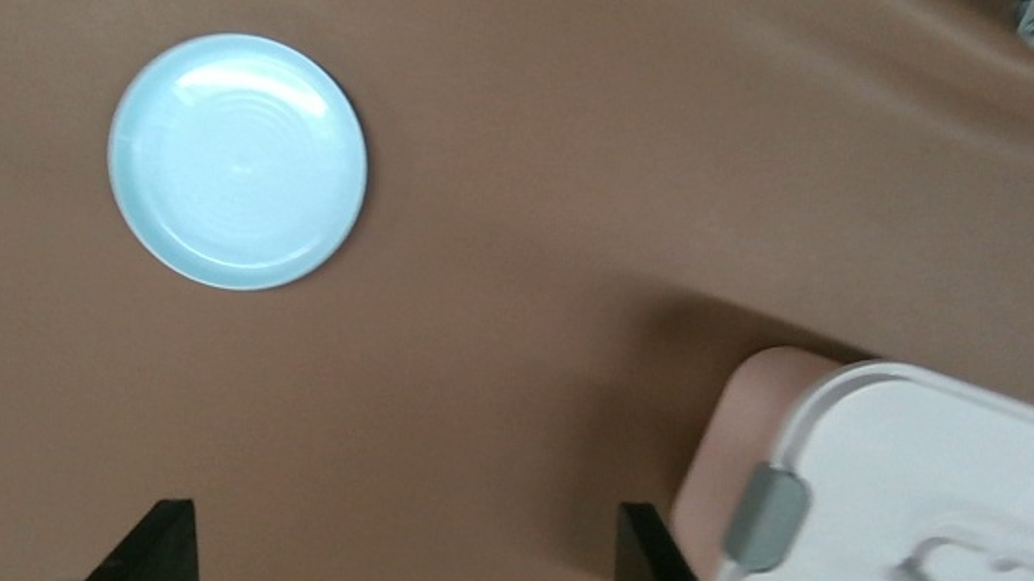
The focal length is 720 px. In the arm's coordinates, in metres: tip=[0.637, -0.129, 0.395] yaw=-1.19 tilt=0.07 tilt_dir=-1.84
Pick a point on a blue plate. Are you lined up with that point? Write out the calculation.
Blue plate: at (238, 160)
Going straight down, the gripper lands at: (410, 287)
Gap right in the image: about -0.126 m
Gap up in the image: about 0.100 m
Image right, in the arm's axes = (cos(yaw), sin(yaw)) = (cos(-1.19), sin(-1.19)) = (0.372, -0.928)
Image up, in the arm's axes = (-sin(yaw), cos(yaw)) = (0.928, 0.372)
Move = gap right * image right + gap up * image up = -0.126 * (0.372, -0.928) + 0.100 * (0.928, 0.372) = (0.046, 0.154) m
New position = tip + move = (0.637, -0.129) + (0.046, 0.154) = (0.683, 0.025) m
Length of the move = sqrt(0.046^2 + 0.154^2) = 0.161 m
Lined up (within 0.02 m)? 0.161 >= 0.02, so no
